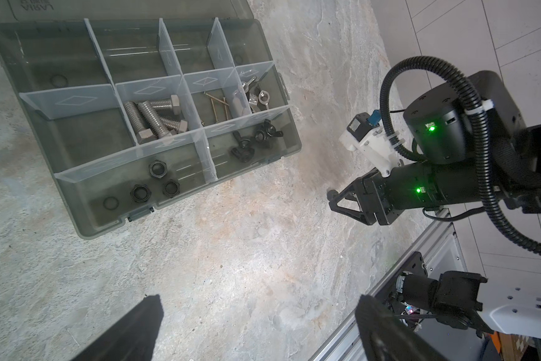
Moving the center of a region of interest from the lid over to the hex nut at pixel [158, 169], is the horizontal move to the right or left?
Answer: right
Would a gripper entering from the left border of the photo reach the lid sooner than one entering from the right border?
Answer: yes
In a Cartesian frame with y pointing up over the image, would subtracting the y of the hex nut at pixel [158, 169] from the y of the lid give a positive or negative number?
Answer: positive
